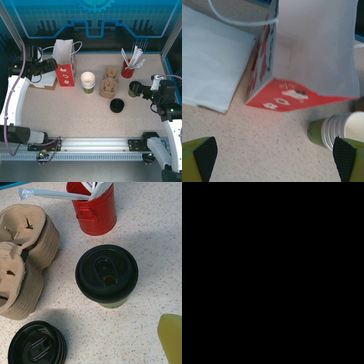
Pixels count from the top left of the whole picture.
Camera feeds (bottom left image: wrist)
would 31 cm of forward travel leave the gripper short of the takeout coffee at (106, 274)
Nope

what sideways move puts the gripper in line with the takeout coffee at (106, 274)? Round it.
5 cm right

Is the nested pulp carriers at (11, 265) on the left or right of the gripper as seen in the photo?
Left

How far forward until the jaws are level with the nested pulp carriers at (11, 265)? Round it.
21 cm

